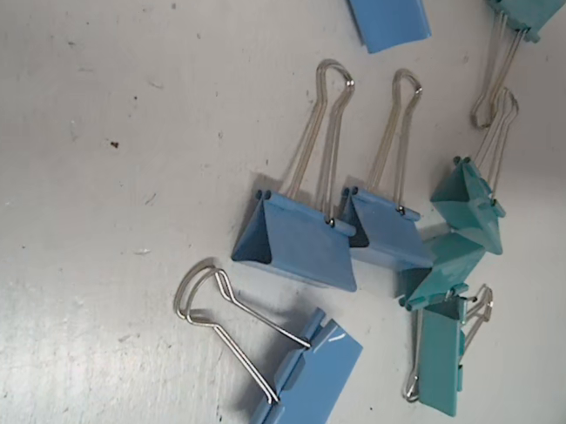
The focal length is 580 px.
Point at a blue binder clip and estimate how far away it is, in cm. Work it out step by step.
Location: (293, 239)
Edges: (292, 277), (349, 73)
Size in pixels = √((349 - 292)² + (277 - 73)²) = 212 px
Real size ≈ 8.2 cm
Distance = focal length · real size / size in pixels = 580 · 8.2 / 212 = 22.4 cm
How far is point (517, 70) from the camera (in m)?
0.332
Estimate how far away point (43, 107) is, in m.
0.157
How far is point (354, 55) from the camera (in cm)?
23.8
